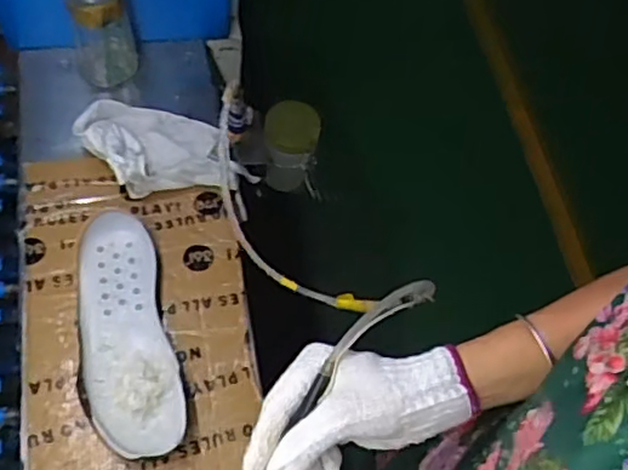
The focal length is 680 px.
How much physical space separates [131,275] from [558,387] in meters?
0.483

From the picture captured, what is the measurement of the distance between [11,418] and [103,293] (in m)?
0.155

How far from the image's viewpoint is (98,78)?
0.827 meters

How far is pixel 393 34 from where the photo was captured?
0.768 m

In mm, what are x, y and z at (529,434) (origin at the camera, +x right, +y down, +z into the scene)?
(110, 102, 350)

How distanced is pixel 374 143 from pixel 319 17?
26.2 cm

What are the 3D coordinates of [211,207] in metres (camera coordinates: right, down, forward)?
(-0.116, -0.031, 0.774)

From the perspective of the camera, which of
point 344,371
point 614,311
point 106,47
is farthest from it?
point 106,47

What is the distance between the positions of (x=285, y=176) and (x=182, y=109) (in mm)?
182

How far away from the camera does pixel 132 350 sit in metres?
0.674

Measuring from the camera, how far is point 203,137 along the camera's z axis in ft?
2.626

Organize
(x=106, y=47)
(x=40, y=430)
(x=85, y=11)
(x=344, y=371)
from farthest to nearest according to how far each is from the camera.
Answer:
(x=106, y=47) → (x=85, y=11) → (x=40, y=430) → (x=344, y=371)

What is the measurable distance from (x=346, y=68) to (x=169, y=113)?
21.8 cm

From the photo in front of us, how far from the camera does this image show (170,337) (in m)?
0.693

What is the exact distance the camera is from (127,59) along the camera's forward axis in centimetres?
84.3

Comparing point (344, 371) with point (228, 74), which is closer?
point (344, 371)

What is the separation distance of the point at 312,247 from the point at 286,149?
20.6cm

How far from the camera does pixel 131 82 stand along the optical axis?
83.5 cm

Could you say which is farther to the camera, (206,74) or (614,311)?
(206,74)

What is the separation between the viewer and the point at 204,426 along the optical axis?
670mm

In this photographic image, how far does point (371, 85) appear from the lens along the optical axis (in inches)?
33.58

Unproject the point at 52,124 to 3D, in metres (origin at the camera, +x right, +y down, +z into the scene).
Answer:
(-0.312, -0.133, 0.815)
